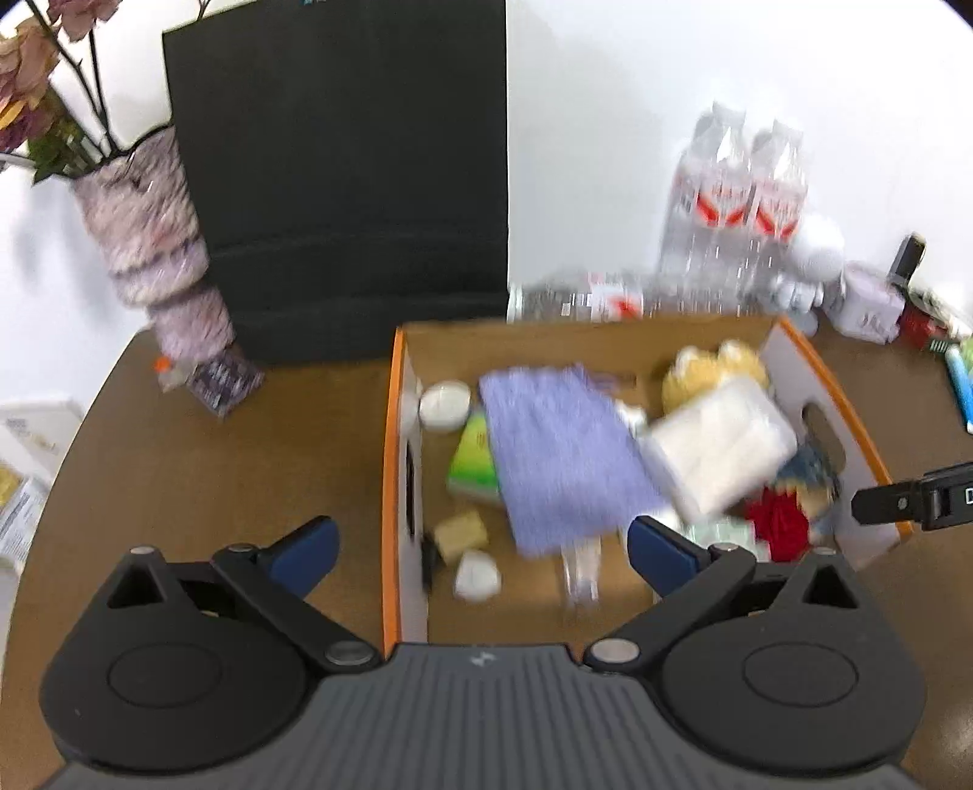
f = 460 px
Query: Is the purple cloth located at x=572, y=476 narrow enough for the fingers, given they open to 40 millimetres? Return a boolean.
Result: False
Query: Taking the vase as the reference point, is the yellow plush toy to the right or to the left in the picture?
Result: Right.
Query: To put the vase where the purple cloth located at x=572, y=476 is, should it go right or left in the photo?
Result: Right.
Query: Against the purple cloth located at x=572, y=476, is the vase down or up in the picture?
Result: Up.
